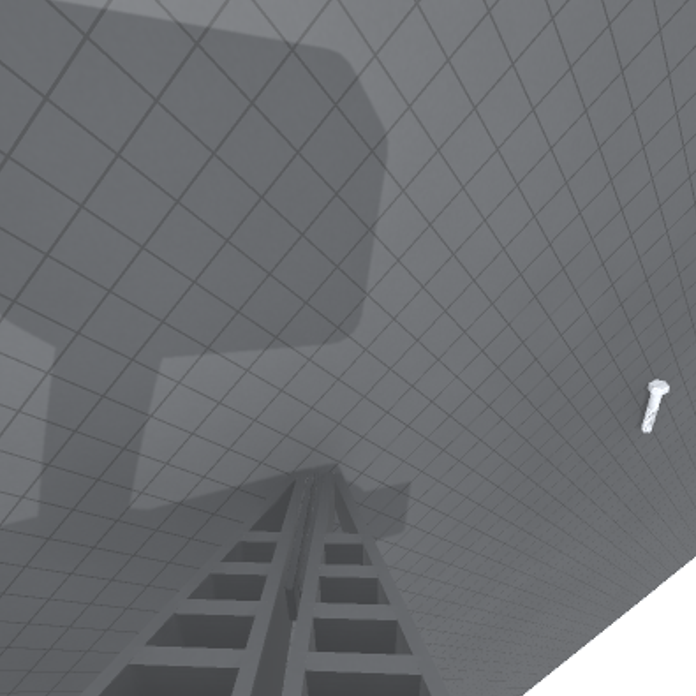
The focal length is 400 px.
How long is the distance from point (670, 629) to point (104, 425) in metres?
0.644

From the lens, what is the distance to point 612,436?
0.136m

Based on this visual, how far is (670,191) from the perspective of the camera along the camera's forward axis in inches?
3.59

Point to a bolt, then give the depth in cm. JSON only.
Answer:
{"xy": [652, 404], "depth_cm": 13.0}

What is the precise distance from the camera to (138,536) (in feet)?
0.278

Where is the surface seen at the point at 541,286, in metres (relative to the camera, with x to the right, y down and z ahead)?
(0.044, -0.014, 0.091)

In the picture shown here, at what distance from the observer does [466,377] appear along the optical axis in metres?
0.097

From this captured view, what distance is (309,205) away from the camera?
65mm

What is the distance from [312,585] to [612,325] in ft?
0.327

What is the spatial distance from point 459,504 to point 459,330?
6.5cm

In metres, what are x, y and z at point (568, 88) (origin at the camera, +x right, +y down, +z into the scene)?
(0.039, -0.045, 0.071)

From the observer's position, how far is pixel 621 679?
449mm

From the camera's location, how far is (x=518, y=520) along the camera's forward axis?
0.468 feet

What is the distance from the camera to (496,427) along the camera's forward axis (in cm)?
11.1

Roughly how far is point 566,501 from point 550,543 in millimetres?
27
